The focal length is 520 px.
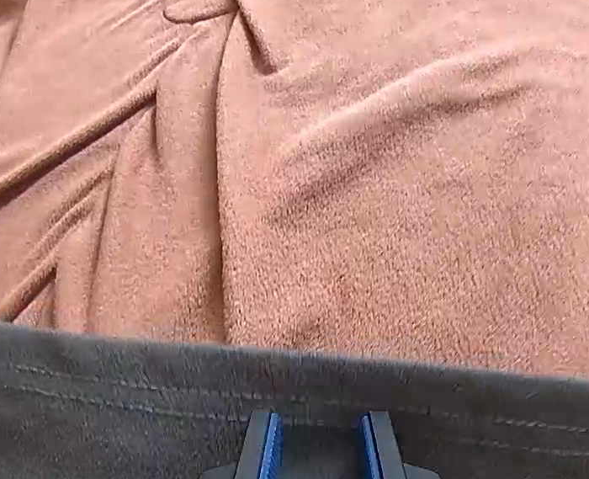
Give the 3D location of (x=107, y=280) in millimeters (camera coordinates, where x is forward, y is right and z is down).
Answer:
(173, -63, 13)

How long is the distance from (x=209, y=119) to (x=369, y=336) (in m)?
0.111

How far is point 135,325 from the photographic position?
0.534ft

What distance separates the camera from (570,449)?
11.5 centimetres

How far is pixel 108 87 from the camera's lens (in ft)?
0.779

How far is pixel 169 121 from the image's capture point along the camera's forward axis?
211 mm

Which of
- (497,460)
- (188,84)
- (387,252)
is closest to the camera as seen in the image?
(497,460)

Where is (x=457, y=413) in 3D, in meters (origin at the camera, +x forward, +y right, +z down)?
(0.120, 0.039, 0.041)

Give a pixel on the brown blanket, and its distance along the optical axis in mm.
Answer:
(451,104), 188 mm

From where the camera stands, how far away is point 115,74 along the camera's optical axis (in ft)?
0.793

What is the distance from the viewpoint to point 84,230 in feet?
0.624

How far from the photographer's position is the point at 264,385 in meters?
0.128

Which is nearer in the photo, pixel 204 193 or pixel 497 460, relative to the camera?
pixel 497 460

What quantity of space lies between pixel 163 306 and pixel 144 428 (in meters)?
0.043

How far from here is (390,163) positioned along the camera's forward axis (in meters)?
0.179

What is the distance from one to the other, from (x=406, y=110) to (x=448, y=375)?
10.3 centimetres

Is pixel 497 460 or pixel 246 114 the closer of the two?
pixel 497 460

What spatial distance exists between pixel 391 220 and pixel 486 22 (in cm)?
11.0
